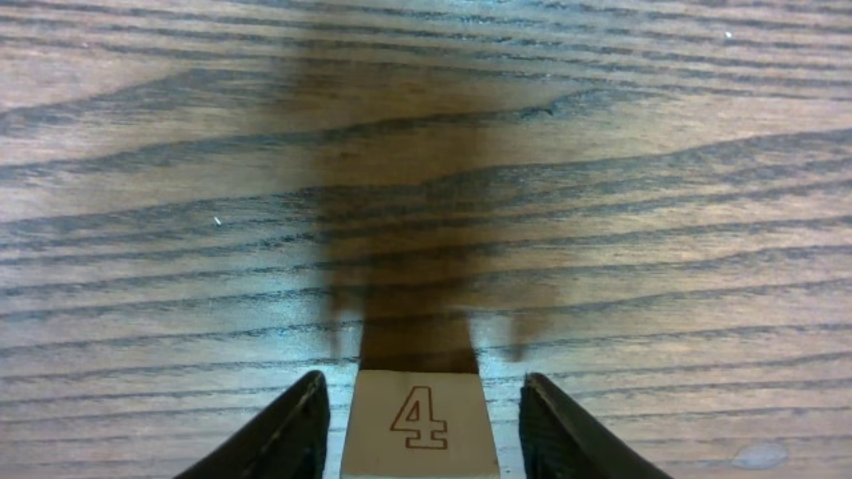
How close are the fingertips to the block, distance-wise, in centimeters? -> Around 0.9 cm
